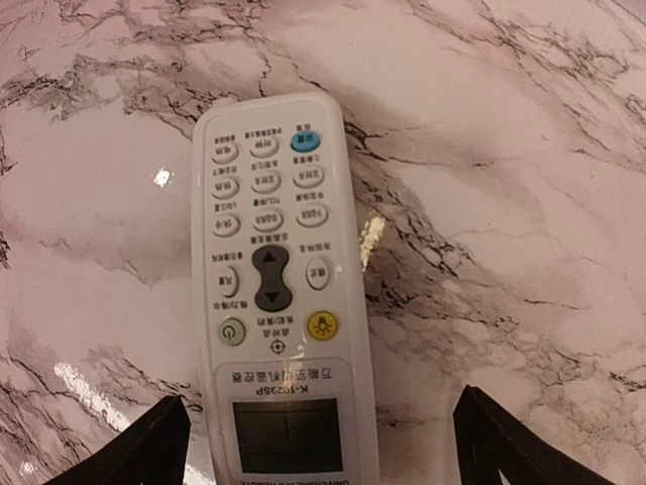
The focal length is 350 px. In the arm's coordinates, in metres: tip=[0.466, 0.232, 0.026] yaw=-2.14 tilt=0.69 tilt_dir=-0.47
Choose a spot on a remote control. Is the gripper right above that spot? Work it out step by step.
Remote control: at (288, 393)
Where the gripper would land: (322, 414)
Error right in the picture ~ -0.009 m
Error up in the picture ~ 0.008 m
Picture right, in the arm's axes = (cos(yaw), sin(yaw)) = (cos(-2.14), sin(-2.14)) = (-0.539, -0.842)
Picture up, in the arm's axes = (-sin(yaw), cos(yaw)) = (0.842, -0.539)
Move = error right * picture right + error up * picture up = -0.009 * (-0.539, -0.842) + 0.008 * (0.842, -0.539) = (0.012, 0.003) m
Target = tip + move = (0.466, 0.232) + (0.012, 0.003) = (0.478, 0.235) m
Length of the move = sqrt(0.012**2 + 0.003**2) = 0.012 m
Lined up (within 0.02 m)? 0.012 < 0.02, so yes
